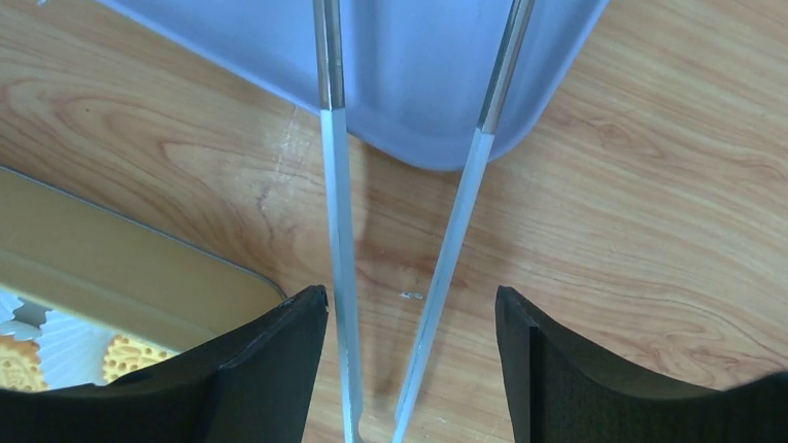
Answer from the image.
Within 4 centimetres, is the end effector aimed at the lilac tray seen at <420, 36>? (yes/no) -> No
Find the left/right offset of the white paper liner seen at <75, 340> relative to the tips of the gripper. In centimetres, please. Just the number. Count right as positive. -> -13.2
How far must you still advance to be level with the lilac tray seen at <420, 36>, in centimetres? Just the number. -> 6.7
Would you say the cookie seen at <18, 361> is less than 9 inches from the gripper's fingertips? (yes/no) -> Yes
